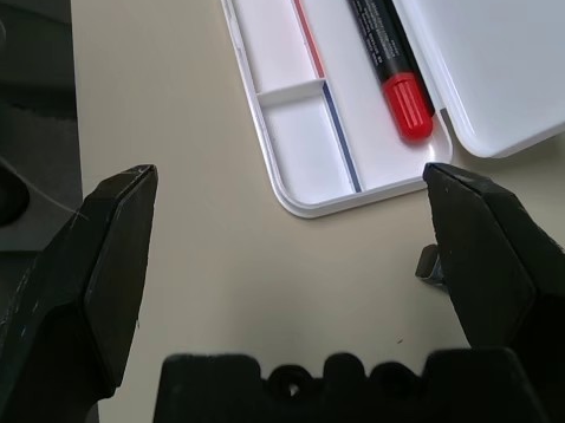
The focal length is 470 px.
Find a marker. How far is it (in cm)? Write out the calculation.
Position in the image: (400, 86)
Edges: (365, 42), (397, 29)
Size in the image = √((397 - 365)² + (42 - 29)²) = 35 px
Actual size ≈ 1.7 cm
Distance = focal length · actual size / size in the image = 470 · 1.7 / 35 = 22.8 cm
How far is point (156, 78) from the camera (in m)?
0.246
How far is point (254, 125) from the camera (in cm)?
23.8
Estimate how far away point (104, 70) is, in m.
0.247
